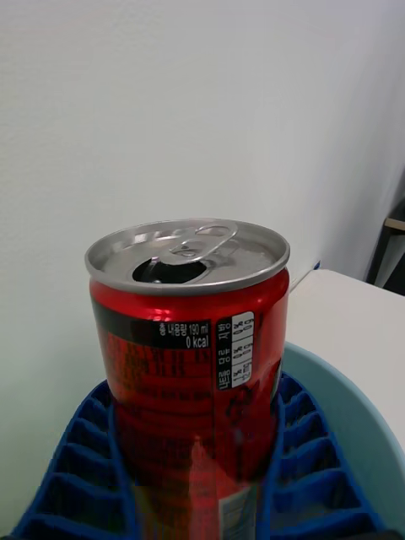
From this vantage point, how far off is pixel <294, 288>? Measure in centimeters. 63.6 centimeters.
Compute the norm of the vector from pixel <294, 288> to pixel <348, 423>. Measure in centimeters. 45.9 centimeters.
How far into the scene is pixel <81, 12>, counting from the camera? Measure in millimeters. 196 millimeters.
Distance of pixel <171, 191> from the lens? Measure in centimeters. 30.5 centimeters.
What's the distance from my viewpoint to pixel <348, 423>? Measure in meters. 0.190 meters.
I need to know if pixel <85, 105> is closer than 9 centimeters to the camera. Nope.
